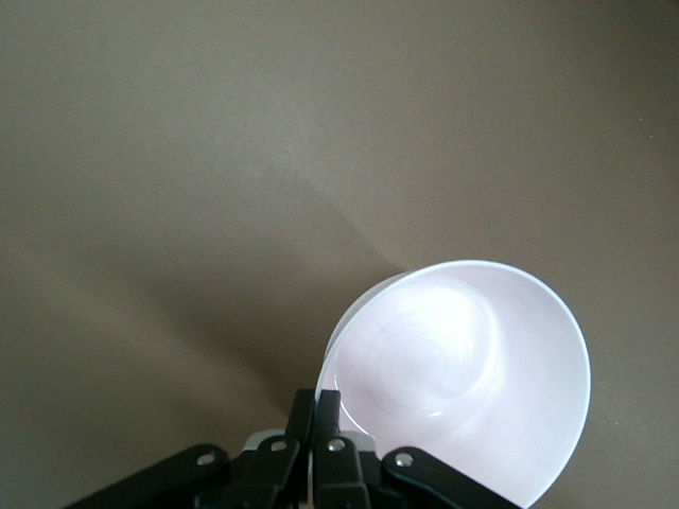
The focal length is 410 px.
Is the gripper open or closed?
The gripper is closed, with its fingers close together.
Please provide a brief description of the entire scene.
A black gripper at the bottom of the view is positioned at the rim of a white, round, cup-like container whose open interior faces the camera. The background is a plain brownish-grey surface with a soft shadow to the left of the container.
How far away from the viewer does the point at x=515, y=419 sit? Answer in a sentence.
Looking through the camera, the point at x=515, y=419 is about 19.5 cm away.
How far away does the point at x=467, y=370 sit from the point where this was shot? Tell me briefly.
The depth at the point at x=467, y=370 is 21.5 cm.
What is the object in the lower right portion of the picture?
It is a white, round, hollow container resembling a cup or bowl.
